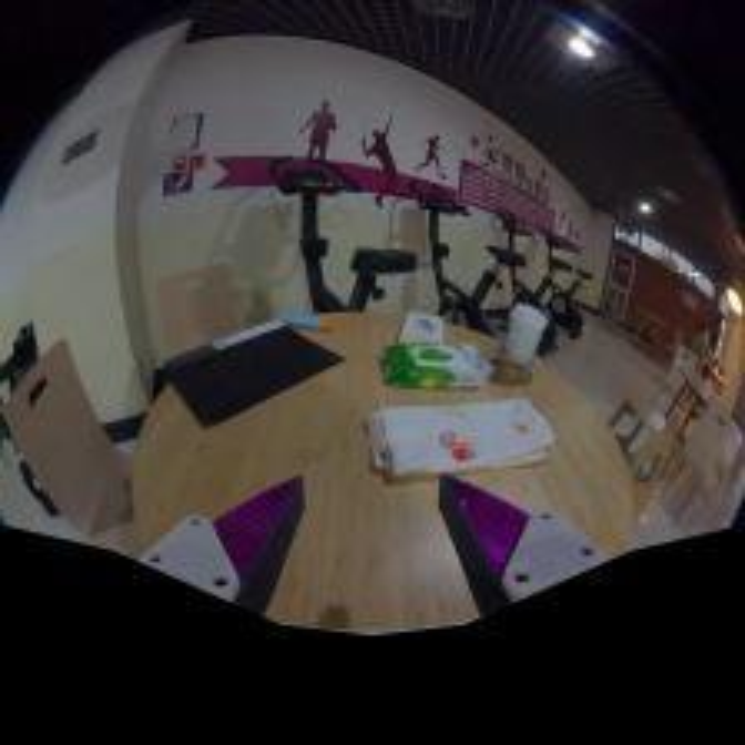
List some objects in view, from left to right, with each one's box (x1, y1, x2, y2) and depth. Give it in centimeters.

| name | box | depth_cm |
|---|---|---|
| wooden chair | [160, 263, 239, 356] | 113.7 |
| black mat | [170, 326, 343, 426] | 46.4 |
| black exercise bike | [269, 156, 416, 313] | 138.7 |
| folded white cloth | [369, 399, 555, 476] | 38.7 |
| green wet wipes pack | [382, 343, 492, 389] | 54.1 |
| black exercise bike | [409, 180, 525, 336] | 212.2 |
| black exercise bike | [486, 210, 572, 356] | 278.2 |
| white cup | [506, 303, 549, 366] | 55.9 |
| black exercise bike | [545, 233, 592, 339] | 360.8 |

